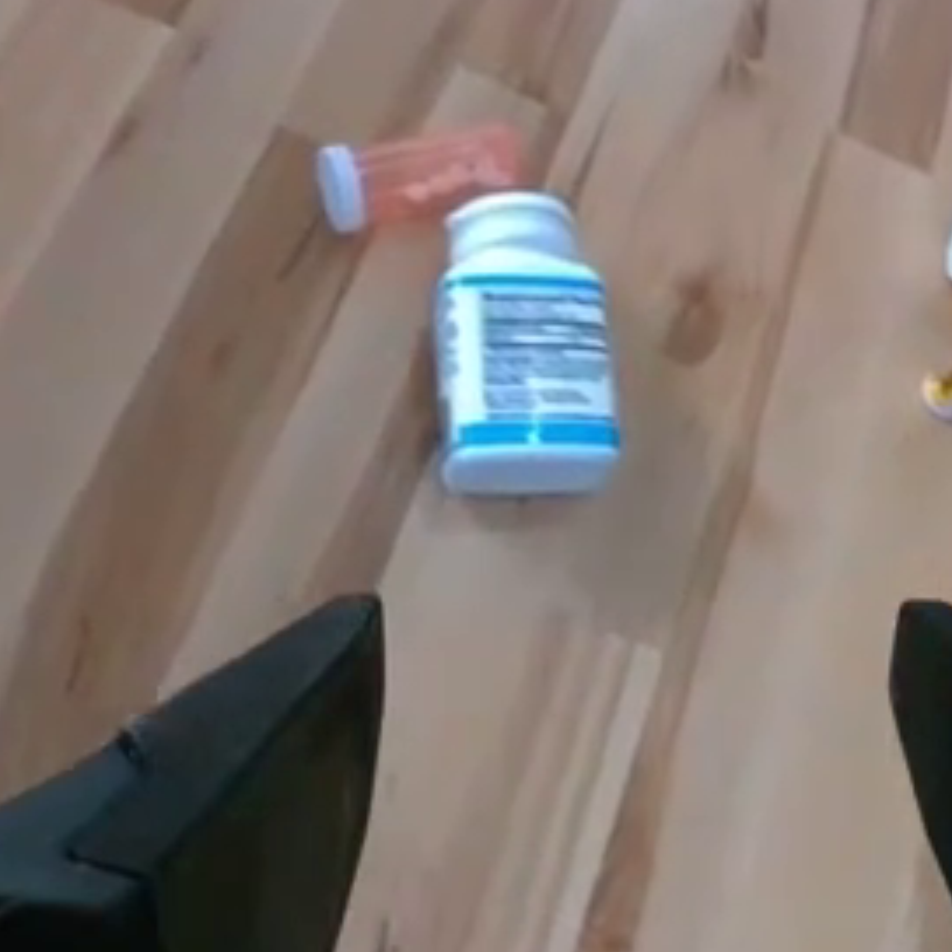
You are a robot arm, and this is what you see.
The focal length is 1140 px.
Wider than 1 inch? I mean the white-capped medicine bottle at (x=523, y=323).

Yes

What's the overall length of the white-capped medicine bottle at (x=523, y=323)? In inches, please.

3.5 inches

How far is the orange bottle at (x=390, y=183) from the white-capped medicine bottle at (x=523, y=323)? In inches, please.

3.0 inches

